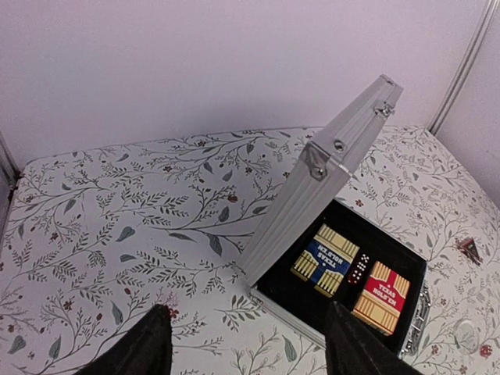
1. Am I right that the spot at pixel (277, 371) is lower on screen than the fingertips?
yes
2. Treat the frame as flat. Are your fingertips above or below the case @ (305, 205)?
below
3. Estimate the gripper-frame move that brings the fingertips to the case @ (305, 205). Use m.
right: 0.036 meters / up: 0.003 meters / forward: 0.084 meters
